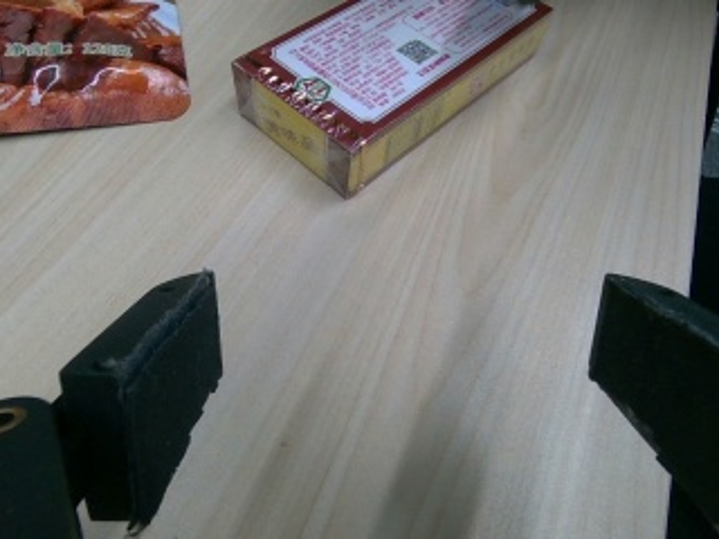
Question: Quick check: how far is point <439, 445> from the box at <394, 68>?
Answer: 4.9 in

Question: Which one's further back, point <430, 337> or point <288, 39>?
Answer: point <288, 39>

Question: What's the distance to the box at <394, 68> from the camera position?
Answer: 6.7 in

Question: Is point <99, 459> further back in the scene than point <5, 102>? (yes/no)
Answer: no

